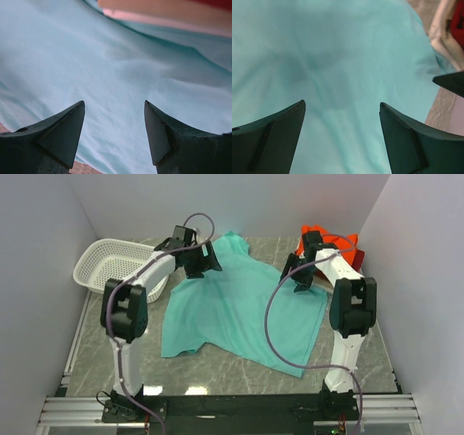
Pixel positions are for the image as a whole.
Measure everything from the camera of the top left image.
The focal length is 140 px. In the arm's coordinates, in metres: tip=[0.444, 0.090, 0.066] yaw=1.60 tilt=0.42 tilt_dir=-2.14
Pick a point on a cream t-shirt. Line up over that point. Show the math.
Cream t-shirt: at (156, 15)
Spot straight below the gripper: (128, 79)
Offset right in the picture ≈ 0.028 m
Offset up in the picture ≈ 0.083 m
Picture right, in the arm's axes = (cos(yaw), sin(yaw)) = (cos(1.60), sin(1.60)) = (-0.029, 1.000)
Picture up, in the arm's axes = (-sin(yaw), cos(yaw)) = (-1.000, -0.029)
Move = offset right × picture right + offset up × picture up = 0.028 × (-0.029, 1.000) + 0.083 × (-1.000, -0.029) = (-0.084, 0.026) m
Target = tip + move = (0.444, 0.090) + (-0.084, 0.026) = (0.360, 0.116) m
Distance to move = √((-0.084)² + 0.026²) = 0.088 m
Lined up before the move (within 0.02 m)? 0.088 ≥ 0.02, so no
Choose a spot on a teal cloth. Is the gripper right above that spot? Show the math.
Teal cloth: at (90, 54)
Spot straight below the gripper: (128, 79)
Offset right in the picture ≈ -0.051 m
Offset up in the picture ≈ 0.028 m
Picture right, in the arm's axes = (cos(yaw), sin(yaw)) = (cos(1.60), sin(1.60)) = (-0.029, 1.000)
Picture up, in the arm's axes = (-sin(yaw), cos(yaw)) = (-1.000, -0.029)
Move = offset right × picture right + offset up × picture up = -0.051 × (-0.029, 1.000) + 0.028 × (-1.000, -0.029) = (-0.027, -0.052) m
Target = tip + move = (0.444, 0.090) + (-0.027, -0.052) = (0.417, 0.038) m
Distance to move = √((-0.027)² + (-0.052)²) = 0.059 m
Lined up (within 0.02 m)? 0.059 ≥ 0.02, so no
